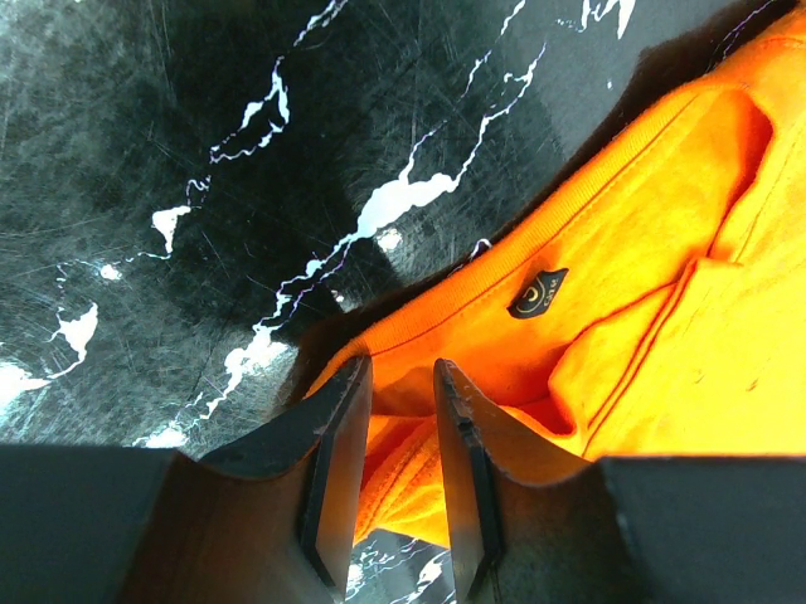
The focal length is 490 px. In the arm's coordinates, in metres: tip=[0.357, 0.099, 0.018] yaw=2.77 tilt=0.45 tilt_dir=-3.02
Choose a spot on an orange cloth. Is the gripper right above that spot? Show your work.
Orange cloth: pixel (668, 346)
Spot straight below the gripper: (394, 363)
Gap right in the image ~ 0.124 m
Gap up in the image ~ -0.033 m (measured parallel to the ground, though from here the point appears above the landing spot)
Image right, in the arm's axes = (cos(yaw), sin(yaw)) = (cos(2.77), sin(2.77)) = (-0.932, 0.363)
Image up, in the arm's axes = (-sin(yaw), cos(yaw)) = (-0.363, -0.932)
Move = gap right * image right + gap up * image up = 0.124 * (-0.932, 0.363) + (-0.033) * (-0.363, -0.932) = (-0.104, 0.076) m
New position = tip + move = (0.357, 0.099) + (-0.104, 0.076) = (0.253, 0.175) m
Length of the move = sqrt((-0.104)**2 + 0.076**2) = 0.129 m
Lined up (within 0.02 m)? 0.129 >= 0.02, so no
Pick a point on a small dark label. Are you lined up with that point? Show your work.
Small dark label: pixel (535, 301)
Spot straight below the gripper: (394, 363)
Gap right in the image ~ 0.045 m
Gap up in the image ~ 0.015 m
Image right, in the arm's axes = (cos(yaw), sin(yaw)) = (cos(2.77), sin(2.77)) = (-0.932, 0.363)
Image up, in the arm's axes = (-sin(yaw), cos(yaw)) = (-0.363, -0.932)
Move = gap right * image right + gap up * image up = 0.045 * (-0.932, 0.363) + 0.015 * (-0.363, -0.932) = (-0.047, 0.002) m
New position = tip + move = (0.357, 0.099) + (-0.047, 0.002) = (0.310, 0.101) m
Length of the move = sqrt((-0.047)**2 + 0.002**2) = 0.047 m
Lined up (within 0.02 m)? 0.047 >= 0.02, so no
